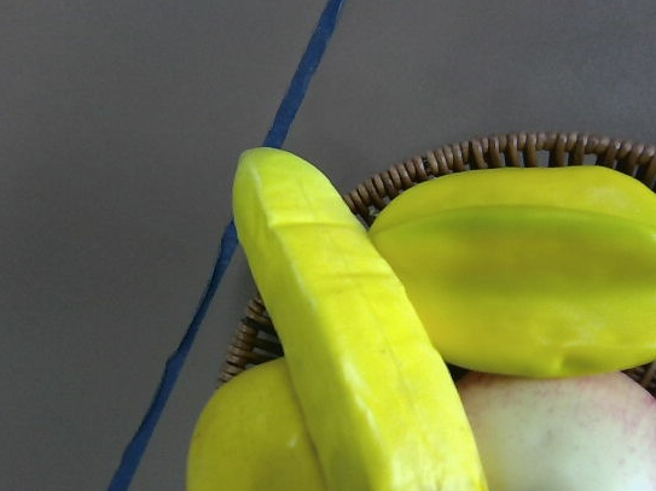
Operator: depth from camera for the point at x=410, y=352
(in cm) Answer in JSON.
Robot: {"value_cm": 14.3}
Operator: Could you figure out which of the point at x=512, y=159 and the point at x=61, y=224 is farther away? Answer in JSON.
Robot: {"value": "point at x=61, y=224"}
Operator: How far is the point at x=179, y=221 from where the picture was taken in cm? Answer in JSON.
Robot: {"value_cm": 28.5}
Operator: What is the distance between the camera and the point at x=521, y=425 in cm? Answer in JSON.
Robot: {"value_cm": 15.2}
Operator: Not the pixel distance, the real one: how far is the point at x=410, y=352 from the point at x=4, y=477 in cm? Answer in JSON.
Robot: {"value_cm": 26.6}
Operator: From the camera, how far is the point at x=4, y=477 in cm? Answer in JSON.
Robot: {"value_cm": 29.8}
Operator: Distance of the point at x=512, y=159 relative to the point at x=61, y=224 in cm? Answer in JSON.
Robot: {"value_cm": 24.1}
